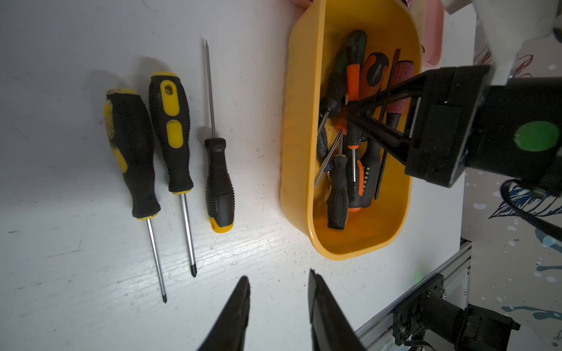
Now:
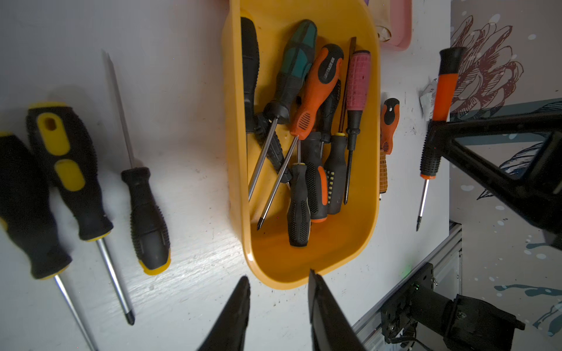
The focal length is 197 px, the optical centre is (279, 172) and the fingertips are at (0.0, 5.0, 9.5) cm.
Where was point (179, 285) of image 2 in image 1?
[232, 250]
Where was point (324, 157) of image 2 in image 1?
[360, 154]
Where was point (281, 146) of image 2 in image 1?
[327, 137]
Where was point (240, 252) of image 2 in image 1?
[282, 230]
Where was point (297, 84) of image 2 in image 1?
[348, 83]
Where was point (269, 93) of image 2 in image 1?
[323, 90]
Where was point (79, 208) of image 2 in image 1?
[174, 164]
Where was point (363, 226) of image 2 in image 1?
[393, 219]
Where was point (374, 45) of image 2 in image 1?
[418, 57]
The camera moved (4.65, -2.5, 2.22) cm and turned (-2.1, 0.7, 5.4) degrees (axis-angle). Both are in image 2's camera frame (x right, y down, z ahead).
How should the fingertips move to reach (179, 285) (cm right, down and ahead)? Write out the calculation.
In image 1: (232, 250)
Lens distortion: small
Without the rotation = (232, 250) rotated by (2.1, -0.7, -5.4) degrees = (237, 246)
Disparity in x = 237 - 179 = 58 px
Pixels from centre = 237 - 279 = -42 px
Depth = (focal length × move right - pixels from centre × move ahead) / disparity = (197 × 4.65 - (-42) × 2.22) / 58 = (916.05 - (-93.24)) / 58 = 1009.29 / 58 = 17.4 cm
Right of the camera ≈ -8.8 cm
Down from the camera ≈ 9.4 cm
Offset = (right, down, depth) - fingertips = (-8.8, 9.4, 17.4) - (0.0, 5.0, 9.5) = (-8.8, 4.4, 7.9) cm
Between the fingers? no
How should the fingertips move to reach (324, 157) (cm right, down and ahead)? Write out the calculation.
In image 1: (360, 154)
Lens distortion: small
Without the rotation = (360, 154) rotated by (2.1, -0.7, -5.4) degrees = (355, 139)
Disparity in x = 355 - 324 = 31 px
Pixels from centre = 355 - 279 = 76 px
Depth = (focal length × move right - pixels from centre × move ahead) / disparity = (197 × 4.65 - 76 × 2.22) / 31 = (916.05 - 168.72) / 31 = 747.33 / 31 = 24.1 cm
Right of the camera ≈ 5.5 cm
Down from the camera ≈ -1.6 cm
Offset = (right, down, depth) - fingertips = (5.5, -1.6, 24.1) - (0.0, 5.0, 9.5) = (5.5, -6.6, 14.6) cm
Between the fingers? no
